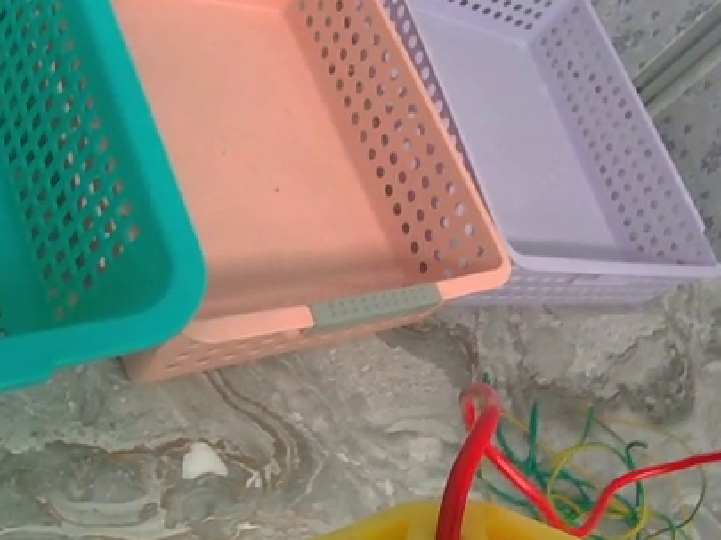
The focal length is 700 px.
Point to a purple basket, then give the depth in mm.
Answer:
(533, 116), 659 mm

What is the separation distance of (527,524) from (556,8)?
69.7 centimetres

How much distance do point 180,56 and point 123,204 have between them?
0.209 meters

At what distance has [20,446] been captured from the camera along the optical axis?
0.309m

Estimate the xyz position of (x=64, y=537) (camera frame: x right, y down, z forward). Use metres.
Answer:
(-0.122, 0.111, 0.300)

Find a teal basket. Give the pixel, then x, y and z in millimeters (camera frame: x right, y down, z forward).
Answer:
(89, 207), at (-113, -26, 306)

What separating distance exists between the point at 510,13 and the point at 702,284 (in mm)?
336

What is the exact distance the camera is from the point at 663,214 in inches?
23.16

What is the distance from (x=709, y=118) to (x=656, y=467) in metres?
0.506

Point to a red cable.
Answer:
[472, 457]

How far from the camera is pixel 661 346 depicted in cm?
58.8

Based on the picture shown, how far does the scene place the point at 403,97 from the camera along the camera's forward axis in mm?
458

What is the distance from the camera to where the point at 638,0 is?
2.450 feet

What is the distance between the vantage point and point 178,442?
34.3 cm

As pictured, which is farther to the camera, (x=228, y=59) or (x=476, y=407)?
(x=228, y=59)

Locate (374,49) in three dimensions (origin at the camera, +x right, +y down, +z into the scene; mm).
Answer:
(10, -148, 470)

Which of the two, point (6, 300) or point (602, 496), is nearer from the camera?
point (6, 300)

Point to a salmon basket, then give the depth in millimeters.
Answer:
(321, 84), 515 millimeters

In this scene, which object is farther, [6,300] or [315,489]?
[315,489]

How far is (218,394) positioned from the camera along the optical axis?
14.37 inches

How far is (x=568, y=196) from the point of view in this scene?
2.046 ft
